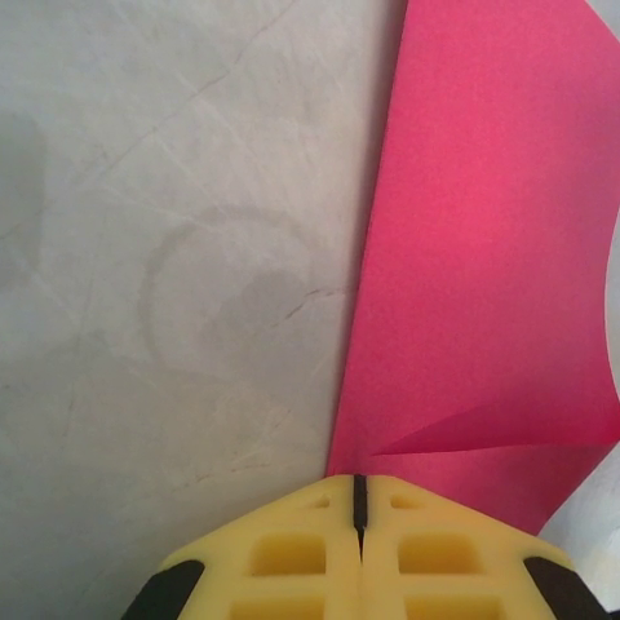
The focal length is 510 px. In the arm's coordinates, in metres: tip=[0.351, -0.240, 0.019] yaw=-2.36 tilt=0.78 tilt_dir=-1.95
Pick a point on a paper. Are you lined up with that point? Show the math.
Paper: pixel (481, 397)
Where the gripper would land if lowered vertically: (349, 496)
Offset right in the image ≈ 0.039 m
Offset up in the image ≈ 0.011 m
Image right, in the arm's axes = (cos(yaw), sin(yaw)) = (cos(-2.36), sin(-2.36)) = (-0.710, -0.704)
Image up, in the arm's axes = (-sin(yaw), cos(yaw)) = (0.704, -0.710)
Move = offset right · image right + offset up · image up = 0.039 · (-0.710, -0.704) + 0.011 · (0.704, -0.710) = (-0.020, -0.035) m
Target = tip + move = (0.351, -0.240) + (-0.020, -0.035) = (0.331, -0.275) m
Distance to move = √((-0.020)² + (-0.035)²) = 0.040 m
Lined up (within 0.02 m)? 0.040 ≥ 0.02, so no
